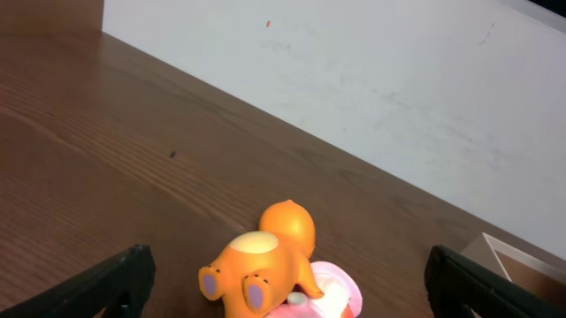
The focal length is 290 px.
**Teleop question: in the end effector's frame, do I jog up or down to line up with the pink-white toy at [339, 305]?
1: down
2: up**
1

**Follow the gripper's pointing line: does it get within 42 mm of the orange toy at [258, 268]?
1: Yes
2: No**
2

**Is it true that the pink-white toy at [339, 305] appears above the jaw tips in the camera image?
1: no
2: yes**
1

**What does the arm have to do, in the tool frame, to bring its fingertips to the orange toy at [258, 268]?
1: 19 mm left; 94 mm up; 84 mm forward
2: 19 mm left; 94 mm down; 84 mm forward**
2

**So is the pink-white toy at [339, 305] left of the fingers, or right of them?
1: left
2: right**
2

